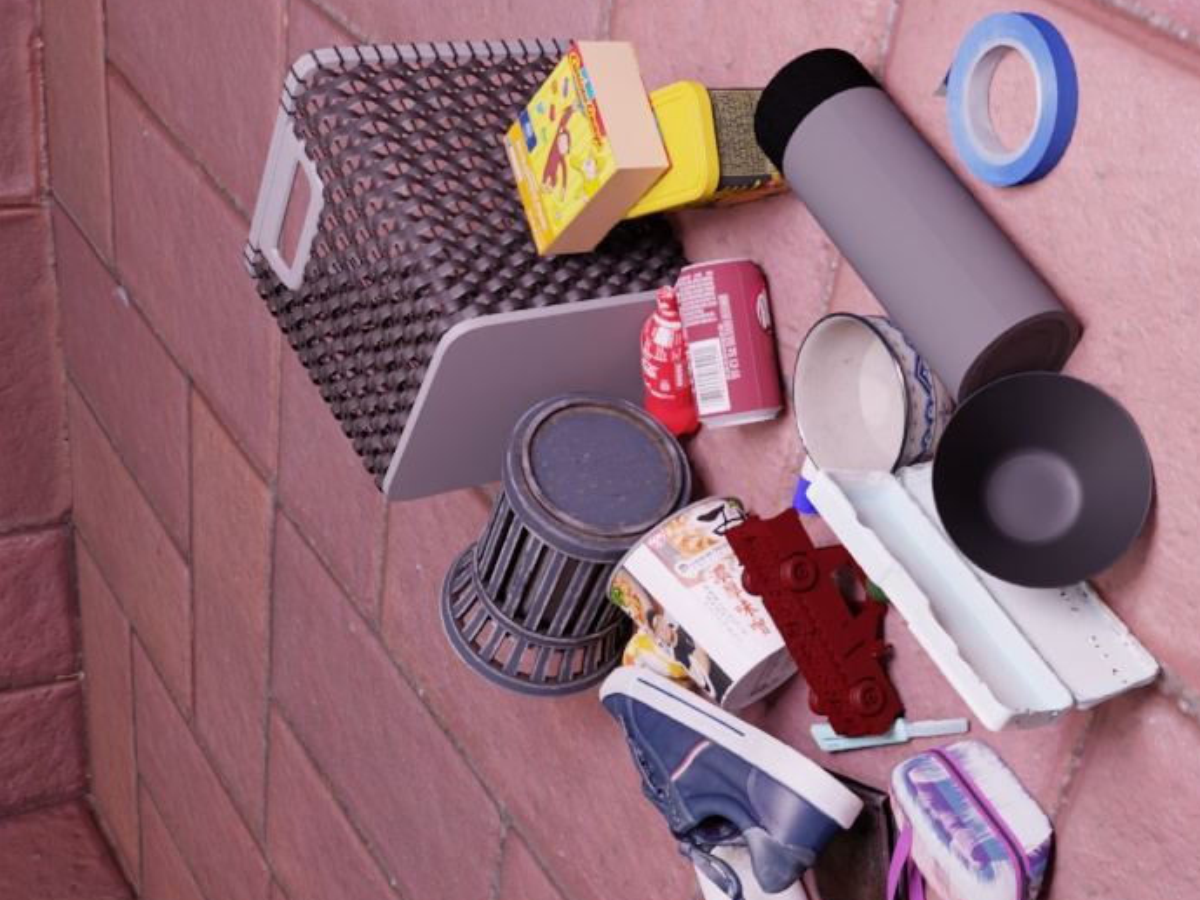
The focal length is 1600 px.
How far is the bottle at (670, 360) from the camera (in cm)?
120.3
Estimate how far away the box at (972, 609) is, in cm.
93.0
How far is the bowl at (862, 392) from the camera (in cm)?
102.5
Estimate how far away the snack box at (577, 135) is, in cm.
107.5
